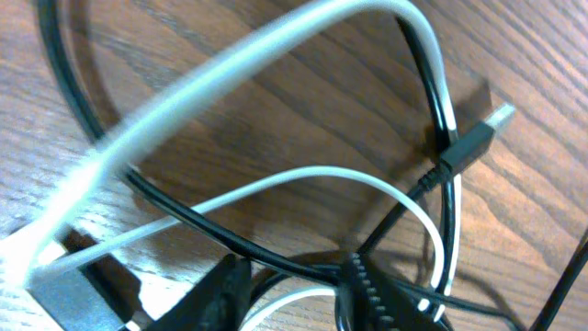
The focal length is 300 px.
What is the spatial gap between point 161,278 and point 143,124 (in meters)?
0.050

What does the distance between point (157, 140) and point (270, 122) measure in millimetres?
35

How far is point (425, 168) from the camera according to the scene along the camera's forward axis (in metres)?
0.121

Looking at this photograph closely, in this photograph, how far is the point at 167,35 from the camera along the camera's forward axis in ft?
0.284

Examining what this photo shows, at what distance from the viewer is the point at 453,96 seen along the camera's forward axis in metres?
0.119

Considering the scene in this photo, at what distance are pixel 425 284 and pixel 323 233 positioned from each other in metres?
0.057

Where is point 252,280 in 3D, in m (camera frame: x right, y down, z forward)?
(-0.015, 0.040, 0.105)

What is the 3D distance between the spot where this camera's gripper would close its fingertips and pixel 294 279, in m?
0.018

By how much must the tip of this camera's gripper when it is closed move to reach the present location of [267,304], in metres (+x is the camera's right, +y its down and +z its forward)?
(-0.009, 0.017, 0.014)

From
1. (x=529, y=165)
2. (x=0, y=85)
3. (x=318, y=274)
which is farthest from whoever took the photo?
(x=529, y=165)

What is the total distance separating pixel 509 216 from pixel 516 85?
0.197ft

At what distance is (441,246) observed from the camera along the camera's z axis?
0.125m

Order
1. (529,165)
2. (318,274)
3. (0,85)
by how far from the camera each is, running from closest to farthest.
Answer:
(0,85) → (318,274) → (529,165)

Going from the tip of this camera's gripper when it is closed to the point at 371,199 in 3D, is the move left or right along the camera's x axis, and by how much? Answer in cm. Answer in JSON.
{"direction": "right", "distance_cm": 3.0}

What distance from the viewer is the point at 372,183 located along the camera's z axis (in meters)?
0.115

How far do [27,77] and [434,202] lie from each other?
0.469 feet

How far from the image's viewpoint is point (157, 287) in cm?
9.8

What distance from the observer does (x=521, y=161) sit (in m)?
0.135

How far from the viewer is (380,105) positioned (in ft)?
0.361

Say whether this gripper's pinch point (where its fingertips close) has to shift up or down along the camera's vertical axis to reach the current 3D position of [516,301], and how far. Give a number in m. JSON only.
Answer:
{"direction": "down", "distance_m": 0.035}

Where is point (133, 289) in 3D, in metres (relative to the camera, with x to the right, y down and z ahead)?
(-0.053, 0.040, 0.096)

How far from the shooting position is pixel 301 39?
0.321 feet

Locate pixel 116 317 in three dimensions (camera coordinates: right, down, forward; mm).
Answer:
(-53, 45, 88)

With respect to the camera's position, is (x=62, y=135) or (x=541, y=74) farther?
(x=541, y=74)

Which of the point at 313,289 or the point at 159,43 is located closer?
the point at 159,43

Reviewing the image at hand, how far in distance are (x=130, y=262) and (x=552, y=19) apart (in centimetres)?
19.0
